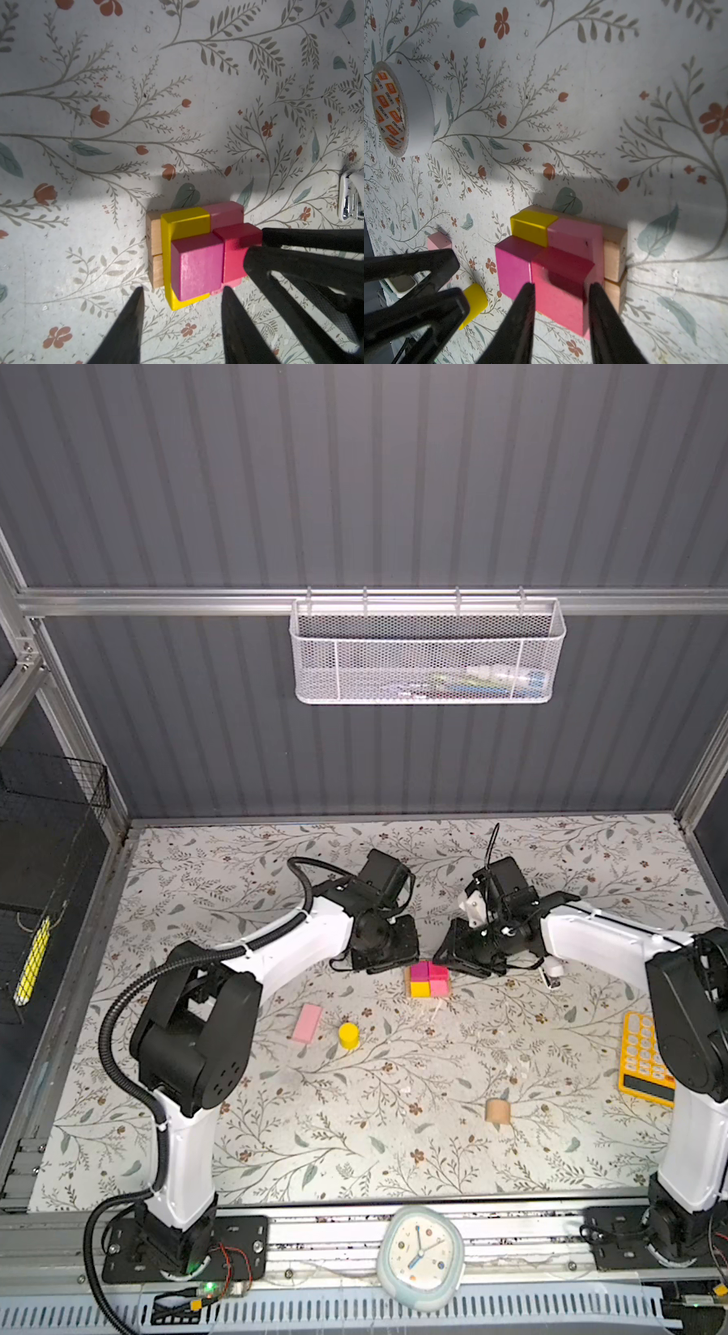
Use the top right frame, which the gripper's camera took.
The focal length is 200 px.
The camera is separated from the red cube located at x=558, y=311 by 10 cm.
